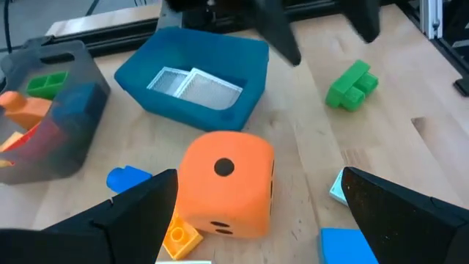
Input: After a 180-degree roll of the camera about its lens axis, is the green block at (352,87) pictured to the right or left of the orange dotted die at (227,164)?
Options: left | right
Output: left
Input: If you traced a finger across the picture starting from its left side, would it hit the blue block at (124,178) after the green block at (352,87)?
Options: yes | no
Output: no
Input: If the photo is rotated 180 degrees, on which side of the blue block at (124,178) does the orange dotted die at (227,164) appear, left or right?
Options: right | left
Output: left
Input: Towing the green block at (352,87) and the orange dotted die at (227,164) away from the lens together, is the green block at (352,87) the trailing one?
Options: yes | no
Output: no
Input: If a portrait-mode effect kept the foreground crisp and blurred the background, which of the green block at (352,87) or the orange dotted die at (227,164) would end up blurrier?
Options: the orange dotted die | the green block
Output: the green block
